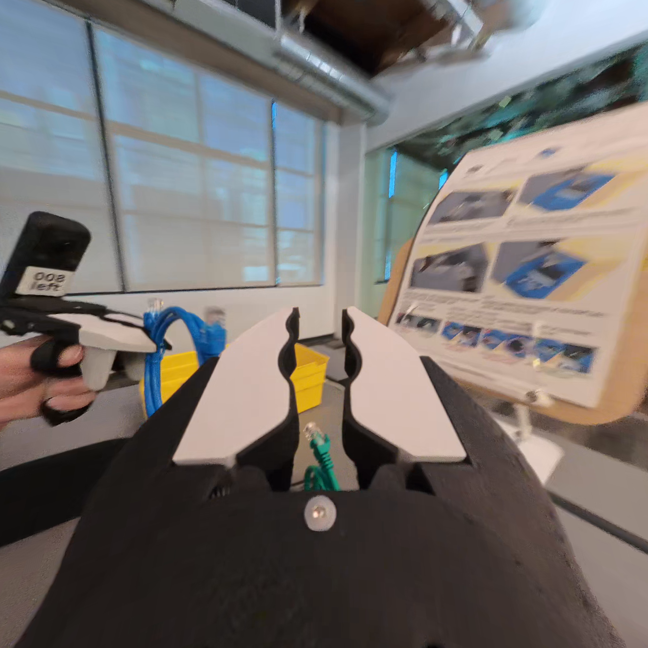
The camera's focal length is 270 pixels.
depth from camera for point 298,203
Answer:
Its depth is about 340.7 centimeters.
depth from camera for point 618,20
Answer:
Its depth is about 172.8 centimeters.
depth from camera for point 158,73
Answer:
Its depth is about 234.9 centimeters.
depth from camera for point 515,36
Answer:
Its depth is about 212.9 centimeters.
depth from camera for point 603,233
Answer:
Its depth is about 31.2 centimeters.
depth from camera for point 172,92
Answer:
Its depth is about 242.7 centimeters.
